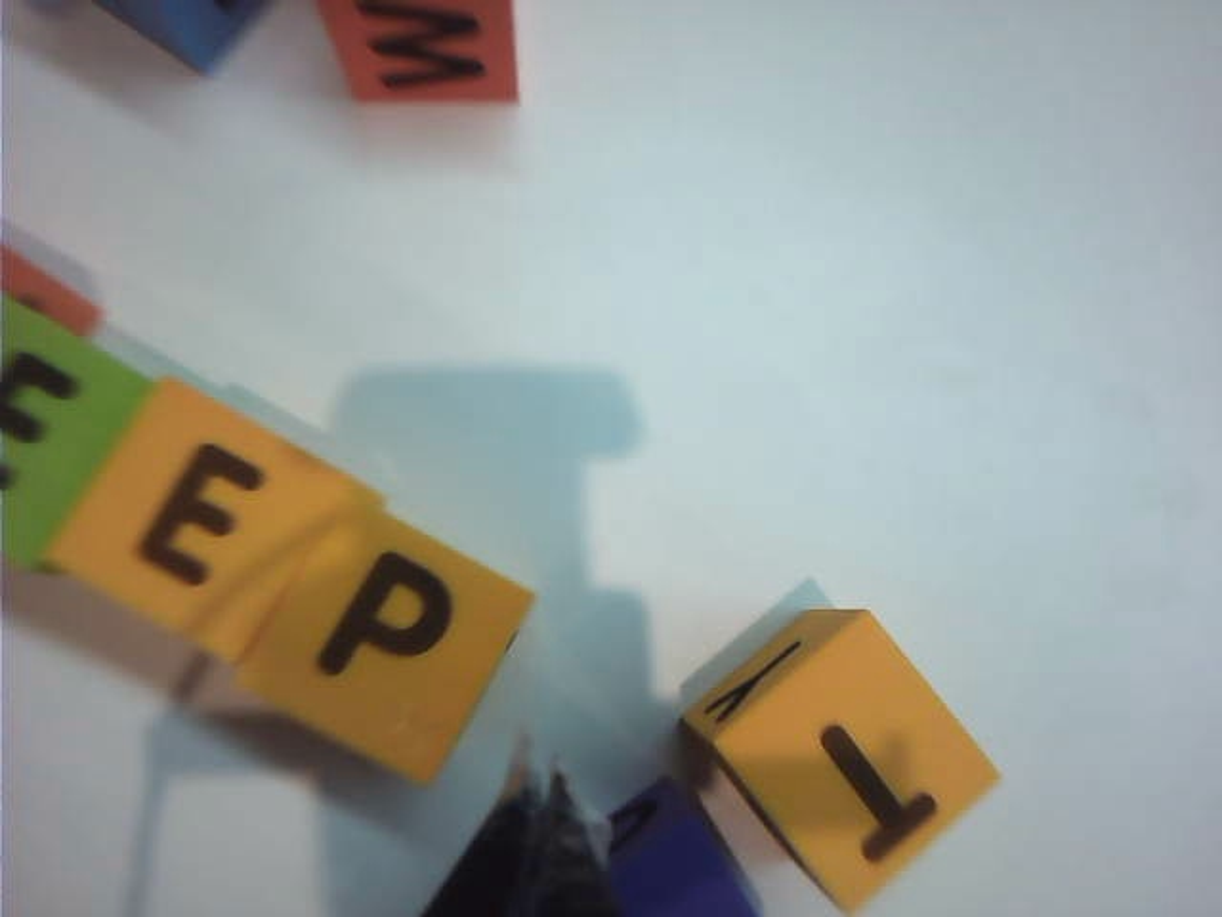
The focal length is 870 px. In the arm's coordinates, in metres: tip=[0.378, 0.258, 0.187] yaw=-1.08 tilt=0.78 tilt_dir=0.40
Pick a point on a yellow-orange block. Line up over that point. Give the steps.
Yellow-orange block: at (201, 514)
Going straight down, the gripper lands at: (544, 709)
Error right in the picture ≈ -0.080 m
Error up in the picture ≈ 0.045 m
Picture right, in the arm's axes = (cos(yaw), sin(yaw)) = (cos(-1.08), sin(-1.08)) = (0.471, -0.882)
Picture up, in the arm's axes = (-sin(yaw), cos(yaw)) = (0.882, 0.471)
Move = error right × picture right + error up × picture up = -0.080 × (0.471, -0.882) + 0.045 × (0.882, 0.471) = (0.002, 0.092) m
Target = tip + move = (0.378, 0.258) + (0.002, 0.092) = (0.380, 0.350) m
Distance to move = √(0.002² + 0.092²) = 0.092 m
Lined up before the move (within 0.02 m)? 0.092 ≥ 0.02, so no
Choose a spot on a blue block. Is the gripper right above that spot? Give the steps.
Blue block: at (673, 870)
Going straight down, the gripper lands at: (544, 709)
Error right in the picture ≈ 0.030 m
Error up in the picture ≈ -0.032 m
Picture right, in the arm's axes = (cos(yaw), sin(yaw)) = (cos(-1.08), sin(-1.08)) = (0.471, -0.882)
Picture up, in the arm's axes = (-sin(yaw), cos(yaw)) = (0.882, 0.471)
Move = error right × picture right + error up × picture up = 0.030 × (0.471, -0.882) + (-0.032) × (0.882, 0.471) = (-0.014, -0.042) m
Target = tip + move = (0.378, 0.258) + (-0.014, -0.042) = (0.364, 0.216) m
Distance to move = √((-0.014)² + (-0.042)²) = 0.044 m
Lined up (within 0.02 m)? 0.044 ≥ 0.02, so no
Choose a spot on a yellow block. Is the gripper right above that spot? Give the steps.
Yellow block: at (829, 730)
Going straight down, the gripper lands at: (544, 709)
Error right in the picture ≈ 0.068 m
Error up in the picture ≈ -0.001 m
Picture right, in the arm's axes = (cos(yaw), sin(yaw)) = (cos(-1.08), sin(-1.08)) = (0.471, -0.882)
Picture up, in the arm's axes = (-sin(yaw), cos(yaw)) = (0.882, 0.471)
Move = error right × picture right + error up × picture up = 0.068 × (0.471, -0.882) + (-0.001) × (0.882, 0.471) = (0.031, -0.060) m
Target = tip + move = (0.378, 0.258) + (0.031, -0.060) = (0.409, 0.198) m
Distance to move = √(0.031² + (-0.060)²) = 0.068 m
Lined up (within 0.02 m)? 0.068 ≥ 0.02, so no
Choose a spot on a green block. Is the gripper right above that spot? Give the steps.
Green block: at (69, 400)
Going straight down, the gripper lands at: (544, 709)
Error right in the picture ≈ -0.111 m
Error up in the picture ≈ 0.071 m
Picture right, in the arm's axes = (cos(yaw), sin(yaw)) = (cos(-1.08), sin(-1.08)) = (0.471, -0.882)
Picture up, in the arm's axes = (-sin(yaw), cos(yaw)) = (0.882, 0.471)
Move = error right × picture right + error up × picture up = -0.111 × (0.471, -0.882) + 0.071 × (0.882, 0.471) = (0.010, 0.131) m
Target = tip + move = (0.378, 0.258) + (0.010, 0.131) = (0.388, 0.389) m
Distance to move = √(0.010² + 0.131²) = 0.131 m
Lined up (within 0.02 m)? 0.131 ≥ 0.02, so no
